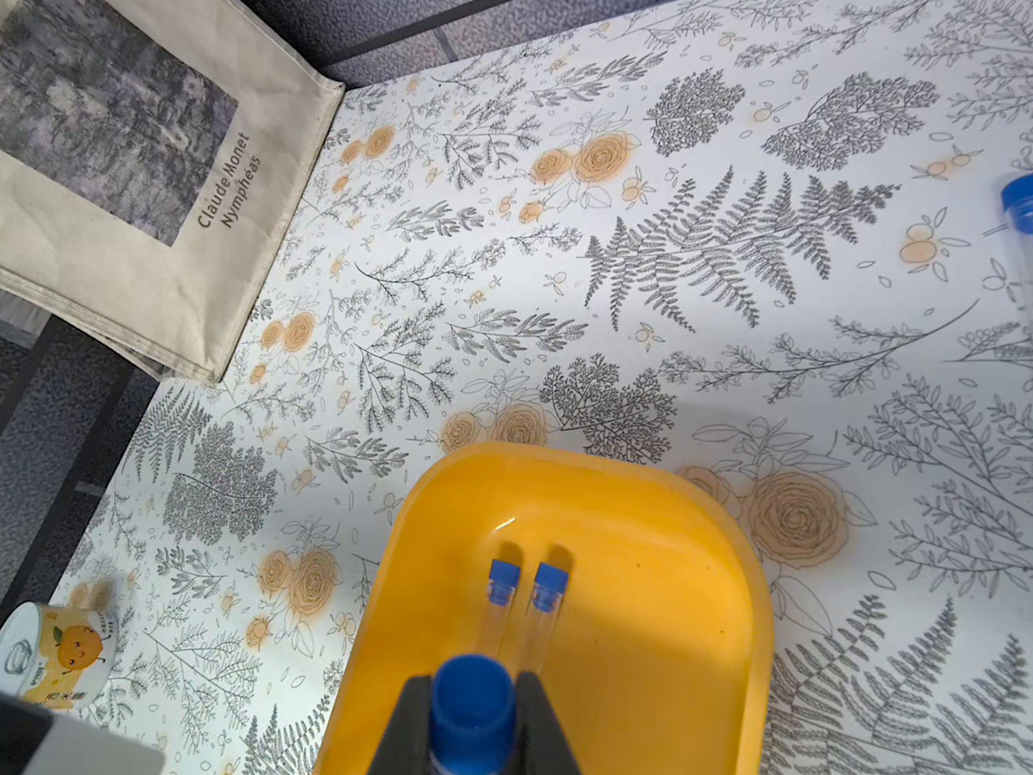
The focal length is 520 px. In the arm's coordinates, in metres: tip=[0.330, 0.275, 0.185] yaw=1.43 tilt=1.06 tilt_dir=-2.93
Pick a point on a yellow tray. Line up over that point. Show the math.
Yellow tray: pixel (662, 643)
Spot straight below the gripper: (467, 704)
Offset right in the picture ≈ -0.001 m
Offset up in the picture ≈ 0.025 m
Picture right, in the arm's axes = (cos(yaw), sin(yaw)) = (cos(1.43), sin(1.43)) = (0.140, 0.990)
Picture up, in the arm's axes = (-sin(yaw), cos(yaw)) = (-0.990, 0.140)
Move = offset right × picture right + offset up × picture up = -0.001 × (0.140, 0.990) + 0.025 × (-0.990, 0.140) = (-0.025, 0.003) m
Target = tip + move = (0.330, 0.275) + (-0.025, 0.003) = (0.305, 0.278) m
Length of the move = √((-0.025)² + 0.003²) = 0.025 m
Lined up before moving (within 0.02 m)? 0.025 ≥ 0.02, so no
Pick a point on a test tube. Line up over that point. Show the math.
Test tube: pixel (548, 591)
Spot straight below the gripper: (467, 704)
Offset right in the picture ≈ -0.048 m (measured in the arm's xy plane; from this camera angle, the point appears right of the landing spot)
Offset up in the picture ≈ 0.048 m
Picture right, in the arm's axes = (cos(yaw), sin(yaw)) = (cos(1.43), sin(1.43)) = (0.140, 0.990)
Picture up, in the arm's axes = (-sin(yaw), cos(yaw)) = (-0.990, 0.140)
Move = offset right × picture right + offset up × picture up = -0.048 × (0.140, 0.990) + 0.048 × (-0.990, 0.140) = (-0.054, -0.041) m
Target = tip + move = (0.330, 0.275) + (-0.054, -0.041) = (0.276, 0.234) m
Length of the move = √((-0.054)² + (-0.041)²) = 0.068 m
Lined up before moving (within 0.02 m)? 0.068 ≥ 0.02, so no
